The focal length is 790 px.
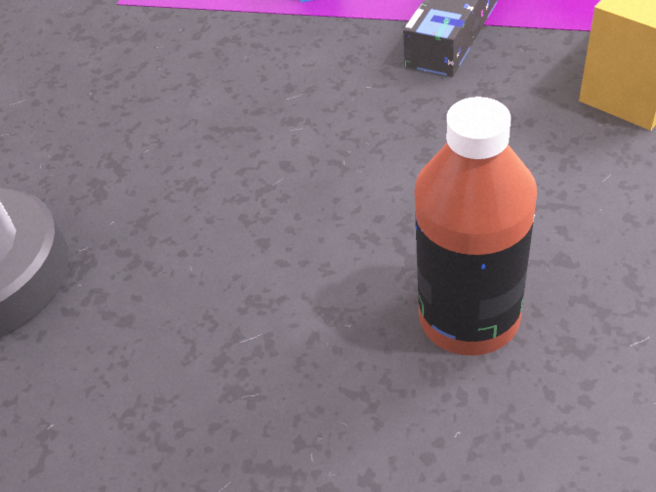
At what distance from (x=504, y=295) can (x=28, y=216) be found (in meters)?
0.320

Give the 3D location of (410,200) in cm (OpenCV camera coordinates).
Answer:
(5.9, -3.2, 56.3)

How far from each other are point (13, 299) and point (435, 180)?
0.282m

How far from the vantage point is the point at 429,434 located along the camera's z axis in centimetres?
44.4

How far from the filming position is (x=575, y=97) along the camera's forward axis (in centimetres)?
61.7

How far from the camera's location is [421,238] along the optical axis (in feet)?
1.391

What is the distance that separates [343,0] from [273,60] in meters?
0.102

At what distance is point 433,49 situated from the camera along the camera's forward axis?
2.082 ft

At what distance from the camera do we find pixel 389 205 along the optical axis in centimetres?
56.2

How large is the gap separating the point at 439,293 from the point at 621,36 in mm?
251

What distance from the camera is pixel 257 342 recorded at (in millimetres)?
498

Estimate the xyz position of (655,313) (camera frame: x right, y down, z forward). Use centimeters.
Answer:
(20.1, 4.2, 47.9)

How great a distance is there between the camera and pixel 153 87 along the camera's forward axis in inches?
26.82

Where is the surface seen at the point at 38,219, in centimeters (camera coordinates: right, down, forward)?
(-19.3, -1.8, 54.0)

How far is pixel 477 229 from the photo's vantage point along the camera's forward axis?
1.281ft

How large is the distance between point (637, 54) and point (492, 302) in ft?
0.780

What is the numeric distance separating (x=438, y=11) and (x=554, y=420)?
0.357 metres

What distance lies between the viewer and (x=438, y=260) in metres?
0.419
